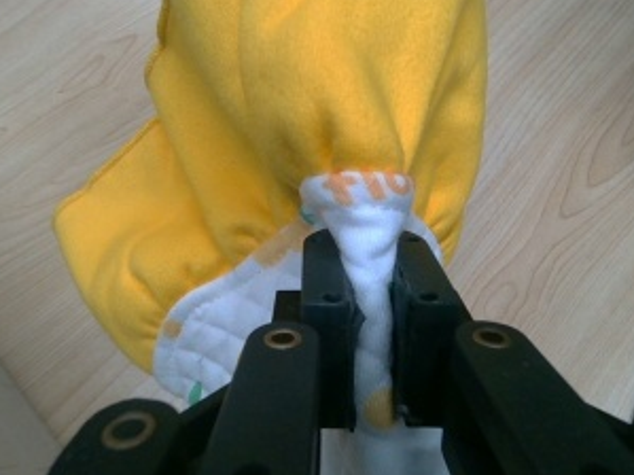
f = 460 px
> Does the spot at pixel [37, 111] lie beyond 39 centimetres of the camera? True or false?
false
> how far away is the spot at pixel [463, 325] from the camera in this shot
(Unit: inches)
2.9 inches
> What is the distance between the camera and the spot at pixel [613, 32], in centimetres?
31.1 centimetres
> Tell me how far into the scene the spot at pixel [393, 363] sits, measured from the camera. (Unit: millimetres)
84 millimetres
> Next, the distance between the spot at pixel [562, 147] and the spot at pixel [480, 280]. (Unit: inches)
4.1 inches
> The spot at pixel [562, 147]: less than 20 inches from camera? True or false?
true
